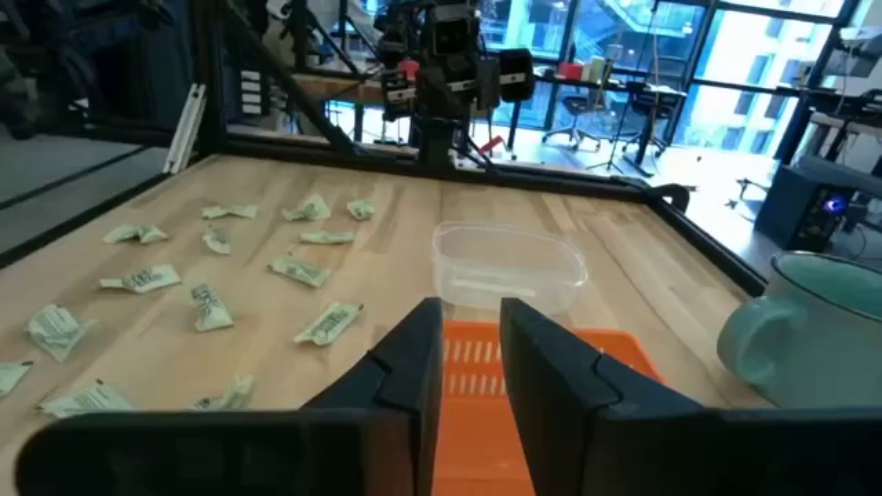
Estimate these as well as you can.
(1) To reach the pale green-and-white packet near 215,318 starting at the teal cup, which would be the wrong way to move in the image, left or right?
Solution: Right
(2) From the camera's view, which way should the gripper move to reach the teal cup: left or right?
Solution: Right
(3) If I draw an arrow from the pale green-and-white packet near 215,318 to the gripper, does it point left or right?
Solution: Right
